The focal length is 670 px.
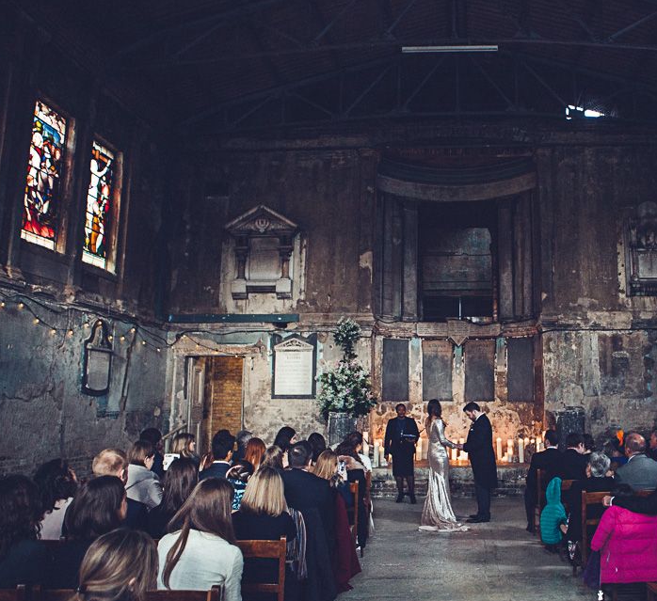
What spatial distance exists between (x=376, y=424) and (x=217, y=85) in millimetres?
8272

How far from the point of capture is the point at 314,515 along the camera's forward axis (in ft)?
16.3

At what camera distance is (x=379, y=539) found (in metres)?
8.50

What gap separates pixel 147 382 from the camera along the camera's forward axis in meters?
13.8

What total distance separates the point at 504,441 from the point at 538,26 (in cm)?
884

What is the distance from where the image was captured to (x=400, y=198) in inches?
661

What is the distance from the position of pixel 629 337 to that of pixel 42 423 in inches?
442

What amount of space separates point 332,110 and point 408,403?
23.2ft

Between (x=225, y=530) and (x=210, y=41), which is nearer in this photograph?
(x=225, y=530)

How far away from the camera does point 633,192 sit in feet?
47.4

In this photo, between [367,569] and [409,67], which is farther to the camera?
[409,67]

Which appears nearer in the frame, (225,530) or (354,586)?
(225,530)

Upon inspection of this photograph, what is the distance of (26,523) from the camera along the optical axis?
3185mm

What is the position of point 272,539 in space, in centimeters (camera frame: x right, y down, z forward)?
(-35, 149, 421)

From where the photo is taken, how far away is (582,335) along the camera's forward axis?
14.0 meters

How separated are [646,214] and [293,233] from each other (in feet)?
24.8

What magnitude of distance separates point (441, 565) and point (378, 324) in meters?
8.71

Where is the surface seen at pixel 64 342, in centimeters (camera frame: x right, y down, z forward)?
(-426, 68, 1085)

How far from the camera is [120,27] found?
11807 mm

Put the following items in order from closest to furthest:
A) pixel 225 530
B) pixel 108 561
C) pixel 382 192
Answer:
pixel 108 561 < pixel 225 530 < pixel 382 192

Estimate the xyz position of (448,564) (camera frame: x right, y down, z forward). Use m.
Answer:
(1.27, 2.81, 7.16)

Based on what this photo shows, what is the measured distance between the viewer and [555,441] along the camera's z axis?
337 inches

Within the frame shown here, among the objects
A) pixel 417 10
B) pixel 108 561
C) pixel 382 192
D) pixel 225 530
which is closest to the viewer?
pixel 108 561
